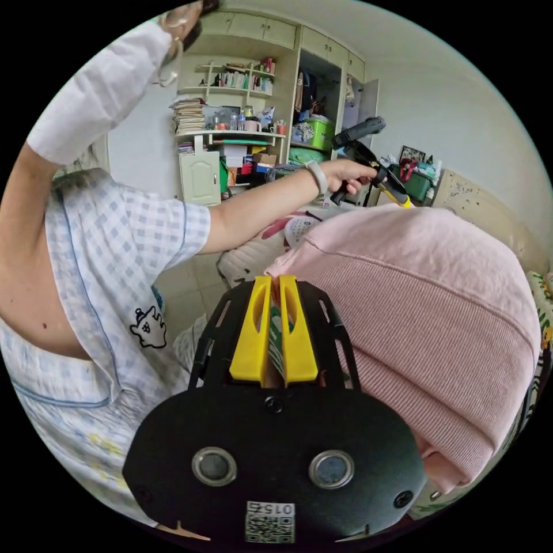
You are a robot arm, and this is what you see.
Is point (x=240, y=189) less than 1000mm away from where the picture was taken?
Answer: No
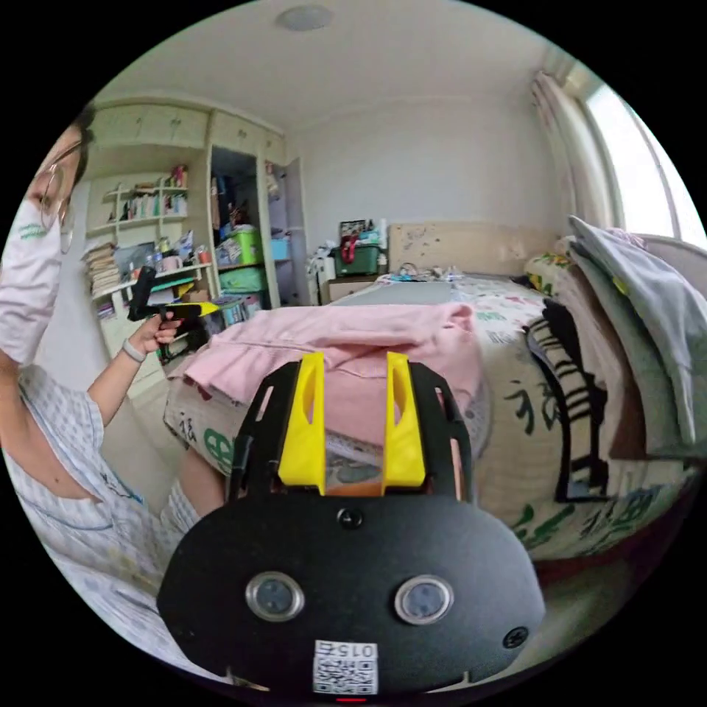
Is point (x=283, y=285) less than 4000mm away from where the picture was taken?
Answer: Yes
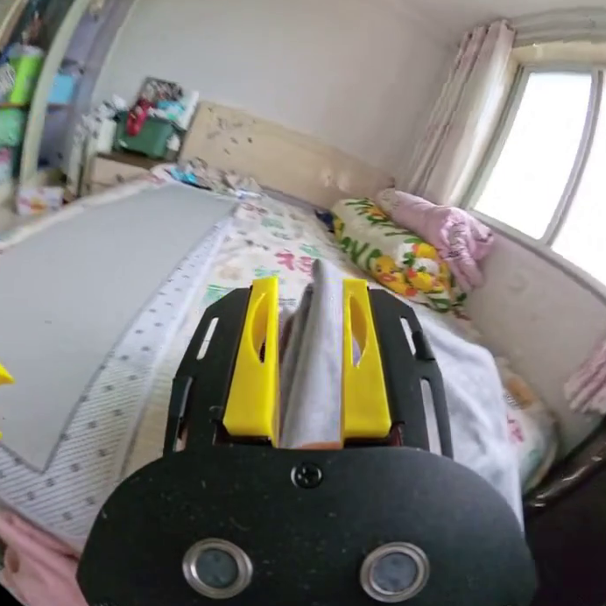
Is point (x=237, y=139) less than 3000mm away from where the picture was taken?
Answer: Yes
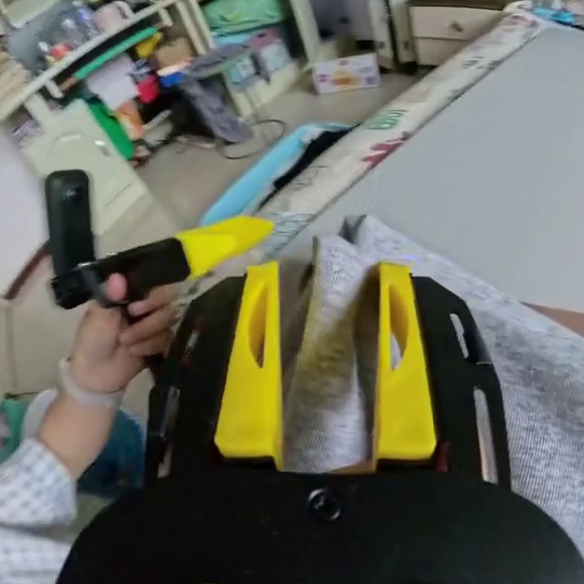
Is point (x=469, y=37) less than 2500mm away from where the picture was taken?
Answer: Yes
